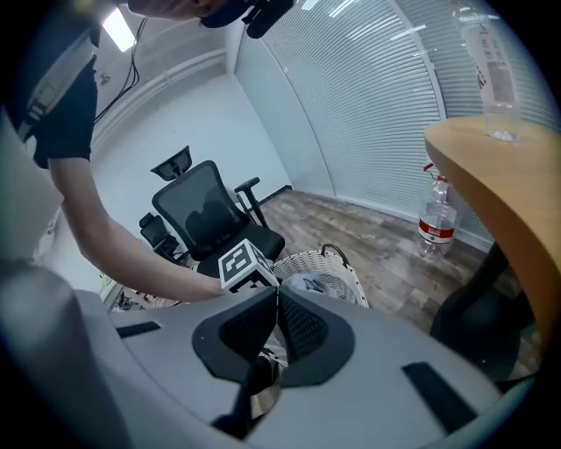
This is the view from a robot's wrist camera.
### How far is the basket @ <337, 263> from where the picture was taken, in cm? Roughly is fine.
About 46 cm

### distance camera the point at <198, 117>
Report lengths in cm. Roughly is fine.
About 169 cm

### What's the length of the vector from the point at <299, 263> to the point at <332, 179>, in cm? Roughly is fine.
About 119 cm

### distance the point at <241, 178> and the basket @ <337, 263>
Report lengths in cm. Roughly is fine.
About 226 cm

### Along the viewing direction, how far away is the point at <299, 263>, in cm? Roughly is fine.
About 56 cm

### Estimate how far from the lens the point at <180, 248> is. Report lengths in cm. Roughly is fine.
About 216 cm

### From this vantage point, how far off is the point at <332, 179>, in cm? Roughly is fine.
About 141 cm

